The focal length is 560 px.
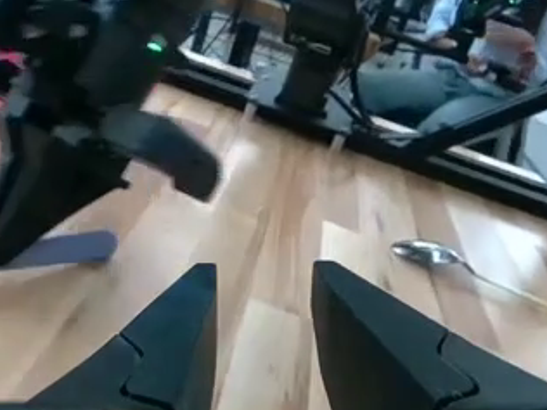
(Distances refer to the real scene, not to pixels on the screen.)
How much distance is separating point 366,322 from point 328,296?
0.58 inches

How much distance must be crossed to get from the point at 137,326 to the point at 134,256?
11.12 inches

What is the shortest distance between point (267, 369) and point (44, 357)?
0.115 metres

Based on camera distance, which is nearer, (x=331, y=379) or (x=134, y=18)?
(x=331, y=379)

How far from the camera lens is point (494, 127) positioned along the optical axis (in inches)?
25.64

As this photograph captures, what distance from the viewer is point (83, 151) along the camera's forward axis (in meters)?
0.271

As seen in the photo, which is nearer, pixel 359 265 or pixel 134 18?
pixel 134 18

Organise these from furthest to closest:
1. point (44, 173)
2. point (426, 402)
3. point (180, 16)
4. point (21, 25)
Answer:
point (180, 16) > point (44, 173) > point (21, 25) > point (426, 402)

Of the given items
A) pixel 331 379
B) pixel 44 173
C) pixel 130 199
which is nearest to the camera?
pixel 331 379

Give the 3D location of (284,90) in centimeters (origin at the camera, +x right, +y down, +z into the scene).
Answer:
(1.2, -13.5, 66.3)

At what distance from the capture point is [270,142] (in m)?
0.606

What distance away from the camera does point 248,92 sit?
2.209ft

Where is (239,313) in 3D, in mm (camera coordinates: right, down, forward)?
(-21, 65, 336)

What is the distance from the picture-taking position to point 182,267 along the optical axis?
357 mm

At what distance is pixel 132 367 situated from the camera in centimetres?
6.3

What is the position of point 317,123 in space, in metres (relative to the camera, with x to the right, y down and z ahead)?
(0.049, -0.093, 0.649)

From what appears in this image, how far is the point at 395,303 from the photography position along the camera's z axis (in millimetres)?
88

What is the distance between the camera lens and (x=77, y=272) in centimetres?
31.5

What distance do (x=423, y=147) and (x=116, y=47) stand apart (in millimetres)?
478

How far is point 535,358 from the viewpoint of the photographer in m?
0.408

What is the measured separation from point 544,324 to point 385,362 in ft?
1.426

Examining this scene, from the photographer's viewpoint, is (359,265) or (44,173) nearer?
(44,173)

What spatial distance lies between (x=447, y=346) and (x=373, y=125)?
2.081 ft
